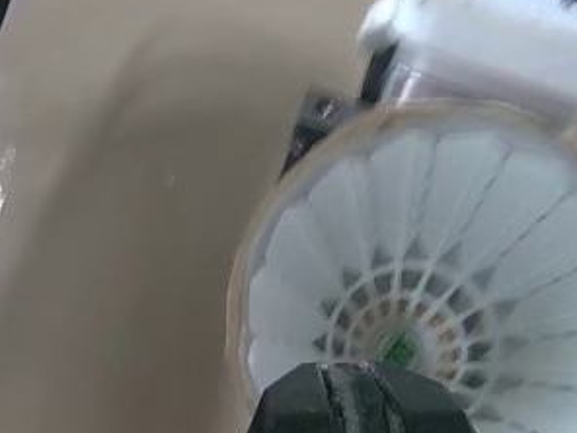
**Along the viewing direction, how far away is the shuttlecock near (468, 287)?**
15.1 centimeters.

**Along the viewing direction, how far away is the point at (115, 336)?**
27.6 centimeters.

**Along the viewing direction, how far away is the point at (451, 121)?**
14.0 centimeters.

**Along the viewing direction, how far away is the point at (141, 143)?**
33.8 centimeters.

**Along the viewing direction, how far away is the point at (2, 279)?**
29.1 centimeters.

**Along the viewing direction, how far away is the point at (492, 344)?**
15.1 centimeters.

